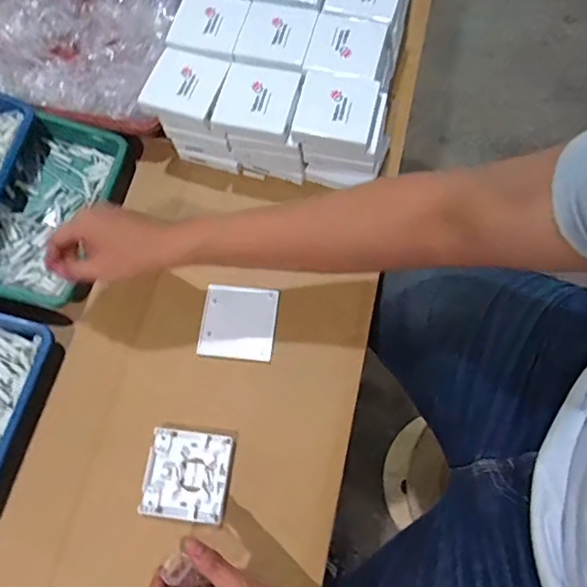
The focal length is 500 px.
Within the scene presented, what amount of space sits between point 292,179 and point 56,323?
337 mm

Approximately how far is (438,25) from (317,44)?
1.106m

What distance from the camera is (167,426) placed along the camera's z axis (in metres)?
0.554

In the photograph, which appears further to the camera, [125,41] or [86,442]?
[125,41]

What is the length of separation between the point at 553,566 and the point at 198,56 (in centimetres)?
62.1

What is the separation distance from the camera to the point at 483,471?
47.5cm

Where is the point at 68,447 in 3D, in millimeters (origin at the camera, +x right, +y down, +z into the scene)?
(-250, 170, 551)

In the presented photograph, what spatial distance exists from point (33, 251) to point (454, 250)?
48.6 centimetres

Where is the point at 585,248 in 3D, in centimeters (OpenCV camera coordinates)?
(18.4, -2.9, 31.3)

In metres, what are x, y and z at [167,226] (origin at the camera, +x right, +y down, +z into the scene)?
(-0.125, -0.066, 0.493)

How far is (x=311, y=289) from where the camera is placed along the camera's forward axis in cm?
59.8

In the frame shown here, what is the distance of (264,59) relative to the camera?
1.933 feet

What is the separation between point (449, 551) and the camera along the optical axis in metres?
0.472

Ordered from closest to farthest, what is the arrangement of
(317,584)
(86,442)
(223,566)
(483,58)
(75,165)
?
(223,566) → (317,584) → (86,442) → (75,165) → (483,58)

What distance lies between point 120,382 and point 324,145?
36.0 cm

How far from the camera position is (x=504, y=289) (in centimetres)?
53.2

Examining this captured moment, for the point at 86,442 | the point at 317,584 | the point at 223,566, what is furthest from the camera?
the point at 86,442

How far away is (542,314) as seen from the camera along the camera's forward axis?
510 mm

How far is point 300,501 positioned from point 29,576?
11.18 inches

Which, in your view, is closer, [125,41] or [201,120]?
[201,120]

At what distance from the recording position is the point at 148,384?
0.573m

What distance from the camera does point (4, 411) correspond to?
549 millimetres

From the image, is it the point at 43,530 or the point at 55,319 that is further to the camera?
the point at 55,319
